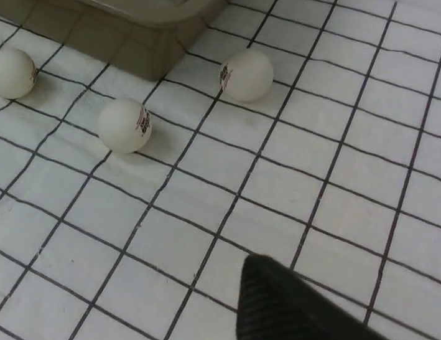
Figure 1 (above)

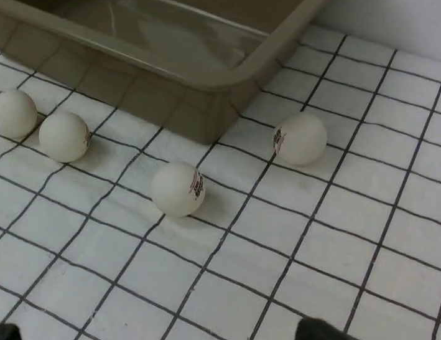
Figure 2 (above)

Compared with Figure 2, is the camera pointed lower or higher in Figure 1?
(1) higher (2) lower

2

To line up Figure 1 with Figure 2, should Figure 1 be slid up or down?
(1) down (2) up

1

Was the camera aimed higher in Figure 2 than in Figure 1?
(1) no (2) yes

2

